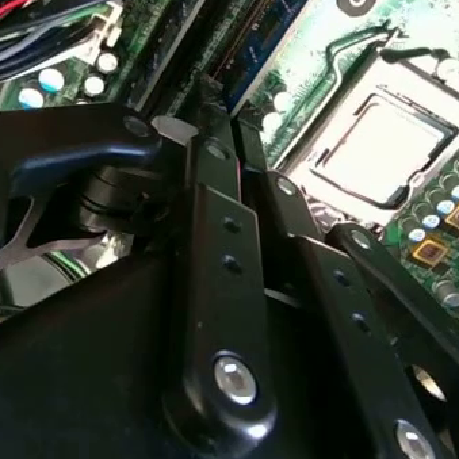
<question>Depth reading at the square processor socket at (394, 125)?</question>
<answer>Approximately 17.5 cm.</answer>
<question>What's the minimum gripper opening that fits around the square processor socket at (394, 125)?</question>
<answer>I'd put it at 5.5 cm.</answer>
